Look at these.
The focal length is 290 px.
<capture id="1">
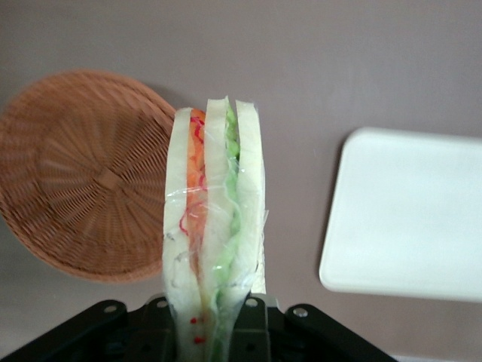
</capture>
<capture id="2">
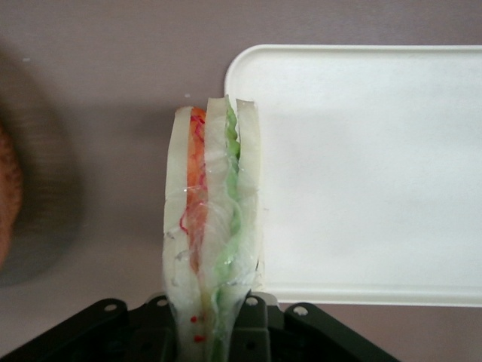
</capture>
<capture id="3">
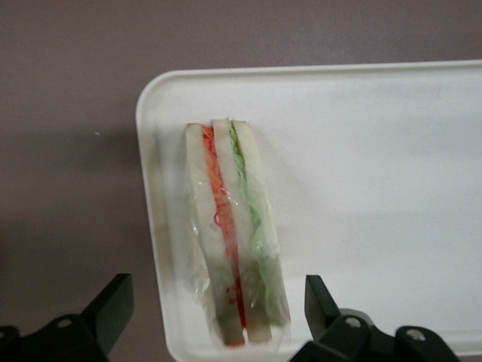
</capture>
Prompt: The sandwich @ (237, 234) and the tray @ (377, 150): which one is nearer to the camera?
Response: The sandwich

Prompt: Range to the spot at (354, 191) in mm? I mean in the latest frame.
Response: ~247 millimeters

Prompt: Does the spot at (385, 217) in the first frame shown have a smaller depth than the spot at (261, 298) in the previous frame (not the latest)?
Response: No

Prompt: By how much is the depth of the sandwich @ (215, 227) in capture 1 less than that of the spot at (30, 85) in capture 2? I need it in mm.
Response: 150 millimeters

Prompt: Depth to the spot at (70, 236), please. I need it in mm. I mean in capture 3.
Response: ~251 millimeters

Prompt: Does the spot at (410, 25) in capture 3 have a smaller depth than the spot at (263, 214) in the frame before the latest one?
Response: Yes

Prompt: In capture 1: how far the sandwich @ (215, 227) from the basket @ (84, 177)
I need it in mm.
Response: ~376 millimeters

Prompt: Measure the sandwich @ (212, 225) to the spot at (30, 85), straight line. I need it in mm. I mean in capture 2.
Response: ~260 millimeters

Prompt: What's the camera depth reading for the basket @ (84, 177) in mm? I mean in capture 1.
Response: ~424 millimeters

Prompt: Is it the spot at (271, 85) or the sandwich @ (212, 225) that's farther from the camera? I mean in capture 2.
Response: The spot at (271, 85)

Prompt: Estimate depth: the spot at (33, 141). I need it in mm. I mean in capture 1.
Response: ~401 millimeters

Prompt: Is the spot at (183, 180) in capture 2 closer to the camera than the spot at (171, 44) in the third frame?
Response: Yes

